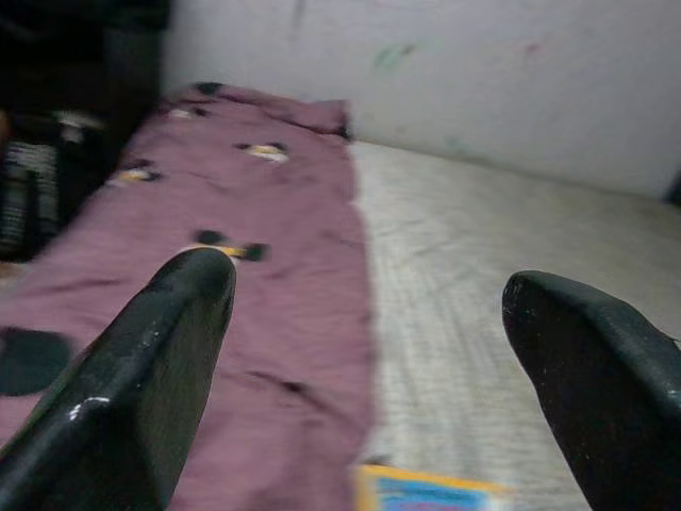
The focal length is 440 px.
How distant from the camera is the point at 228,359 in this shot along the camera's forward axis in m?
0.51

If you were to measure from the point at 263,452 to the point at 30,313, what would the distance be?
0.35 metres

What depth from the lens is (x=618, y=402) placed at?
6.5cm

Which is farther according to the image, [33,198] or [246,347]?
[33,198]

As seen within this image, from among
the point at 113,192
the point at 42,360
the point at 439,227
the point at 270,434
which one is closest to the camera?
the point at 270,434

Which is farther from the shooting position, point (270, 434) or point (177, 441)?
point (270, 434)

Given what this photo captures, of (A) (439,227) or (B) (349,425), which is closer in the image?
(B) (349,425)

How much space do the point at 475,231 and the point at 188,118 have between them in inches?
31.56

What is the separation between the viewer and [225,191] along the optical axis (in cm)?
87.3

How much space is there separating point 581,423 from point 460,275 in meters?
0.77

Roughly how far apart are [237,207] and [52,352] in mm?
428

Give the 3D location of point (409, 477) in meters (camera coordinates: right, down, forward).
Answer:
(0.067, 0.226, 0.440)

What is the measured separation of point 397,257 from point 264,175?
1.176ft

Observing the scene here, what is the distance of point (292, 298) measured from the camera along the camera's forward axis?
62.5 centimetres

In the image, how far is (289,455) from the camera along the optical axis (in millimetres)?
375

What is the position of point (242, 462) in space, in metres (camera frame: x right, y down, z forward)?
(-0.083, 0.171, 0.356)

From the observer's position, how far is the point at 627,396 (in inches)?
2.48

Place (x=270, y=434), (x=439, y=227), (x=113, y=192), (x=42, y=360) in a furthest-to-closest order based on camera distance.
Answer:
(x=439, y=227) > (x=113, y=192) > (x=42, y=360) > (x=270, y=434)

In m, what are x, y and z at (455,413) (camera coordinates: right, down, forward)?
(0.141, 0.197, 0.539)

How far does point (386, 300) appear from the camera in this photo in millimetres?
710

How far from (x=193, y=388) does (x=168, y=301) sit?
18 mm

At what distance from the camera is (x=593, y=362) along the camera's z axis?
70 mm

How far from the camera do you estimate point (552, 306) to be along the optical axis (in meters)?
0.08
